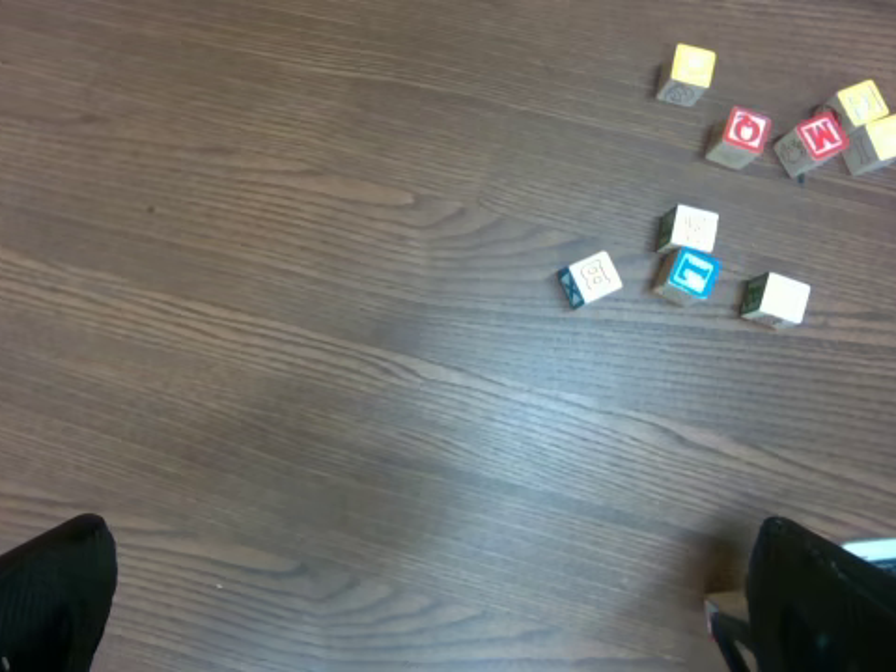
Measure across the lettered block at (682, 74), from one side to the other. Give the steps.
Actual size ≈ 3.5 cm
Opposite edges: (662, 69), (709, 81)
Size in the image = √((709 - 662)² + (81 - 69)²) = 49 px
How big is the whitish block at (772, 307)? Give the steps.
Actual size ≈ 3.6 cm
Opposite edges: (768, 325), (782, 277)
Size in the image = √((782 - 768)² + (325 - 277)²) = 50 px
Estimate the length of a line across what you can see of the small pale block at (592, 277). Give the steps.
Actual size ≈ 3.7 cm
Opposite edges: (566, 291), (614, 267)
Size in the image = √((614 - 566)² + (291 - 267)²) = 54 px
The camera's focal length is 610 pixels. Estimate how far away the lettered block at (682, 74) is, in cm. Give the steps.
Depth = focal length · actual size / size in the image = 610 · 3.5 / 49 = 43.6 cm
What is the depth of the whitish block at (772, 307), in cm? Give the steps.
Depth = focal length · actual size / size in the image = 610 · 3.6 / 50 = 43.9 cm
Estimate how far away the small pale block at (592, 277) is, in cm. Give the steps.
Depth = focal length · actual size / size in the image = 610 · 3.7 / 54 = 41.8 cm
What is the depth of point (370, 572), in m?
0.430
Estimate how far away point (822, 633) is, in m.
0.076
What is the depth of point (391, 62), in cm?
48.3
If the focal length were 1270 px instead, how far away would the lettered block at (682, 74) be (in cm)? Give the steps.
Depth = focal length · actual size / size in the image = 1270 · 3.5 / 49 = 90.7 cm
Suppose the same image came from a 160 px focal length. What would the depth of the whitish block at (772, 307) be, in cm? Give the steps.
Depth = focal length · actual size / size in the image = 160 · 3.6 / 50 = 11.5 cm
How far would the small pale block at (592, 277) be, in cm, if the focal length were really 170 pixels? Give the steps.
Depth = focal length · actual size / size in the image = 170 · 3.7 / 54 = 11.6 cm
